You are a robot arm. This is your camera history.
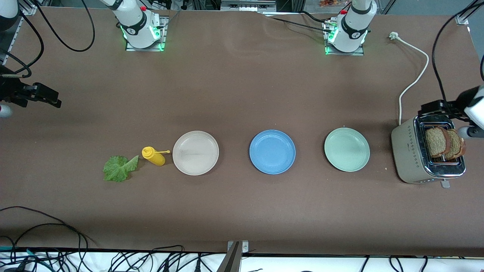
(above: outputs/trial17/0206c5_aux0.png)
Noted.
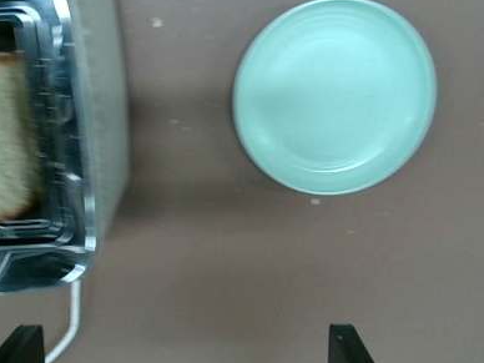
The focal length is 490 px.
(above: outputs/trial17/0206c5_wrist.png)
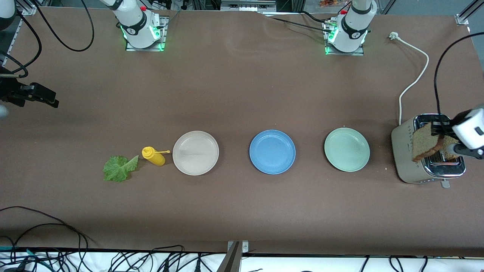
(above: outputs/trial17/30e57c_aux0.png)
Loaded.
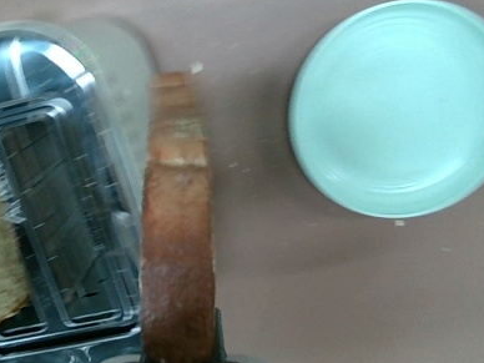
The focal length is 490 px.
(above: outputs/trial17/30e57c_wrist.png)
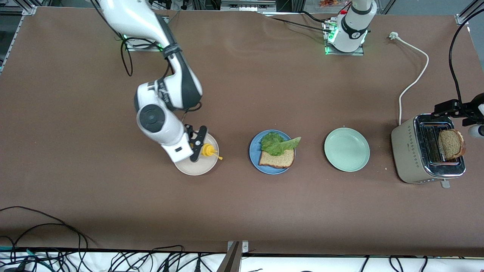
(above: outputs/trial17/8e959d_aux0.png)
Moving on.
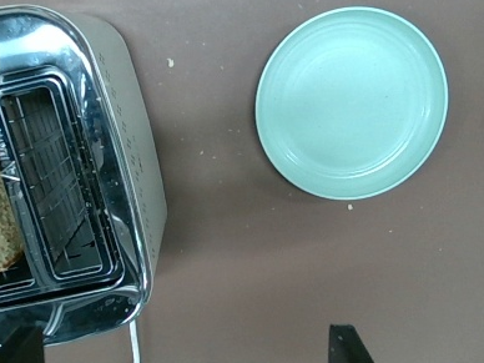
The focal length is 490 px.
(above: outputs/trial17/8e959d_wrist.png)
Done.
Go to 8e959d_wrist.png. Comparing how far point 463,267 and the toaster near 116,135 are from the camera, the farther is point 463,267.
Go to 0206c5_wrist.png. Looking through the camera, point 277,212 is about 0.545 metres away.
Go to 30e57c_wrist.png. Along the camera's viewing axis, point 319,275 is 0.519 metres out.
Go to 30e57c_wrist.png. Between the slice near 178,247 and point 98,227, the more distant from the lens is point 98,227.
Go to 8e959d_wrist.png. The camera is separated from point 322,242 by 0.566 metres.
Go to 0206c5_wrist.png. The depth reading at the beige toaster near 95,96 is 0.339 metres.
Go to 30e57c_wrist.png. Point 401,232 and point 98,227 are 0.325 metres apart.
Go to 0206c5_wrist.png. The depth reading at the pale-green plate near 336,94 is 0.498 metres.
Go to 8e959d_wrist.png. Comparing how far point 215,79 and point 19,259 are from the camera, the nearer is point 19,259.
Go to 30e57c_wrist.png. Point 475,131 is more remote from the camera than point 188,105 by 0.295 metres.
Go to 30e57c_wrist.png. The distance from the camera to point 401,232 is 0.502 metres.
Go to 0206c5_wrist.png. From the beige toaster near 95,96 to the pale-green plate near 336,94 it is 0.259 metres.
